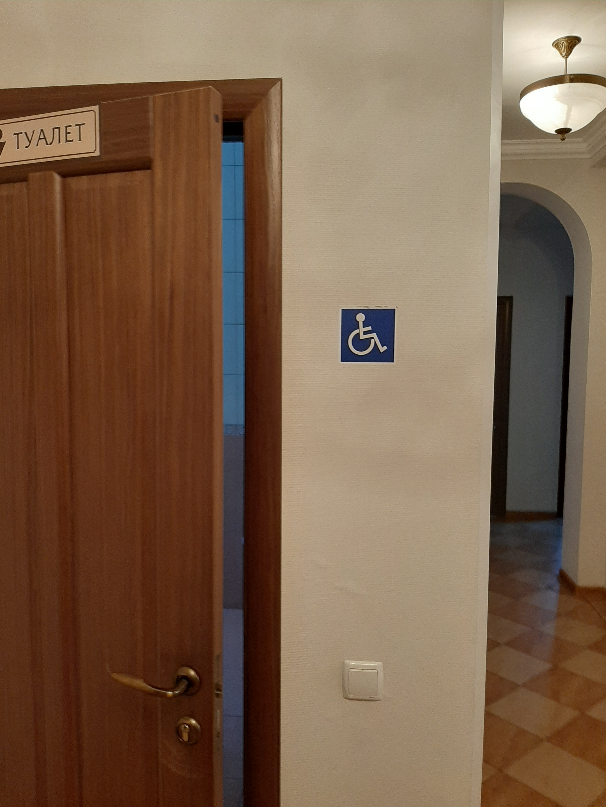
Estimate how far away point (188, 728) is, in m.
1.069
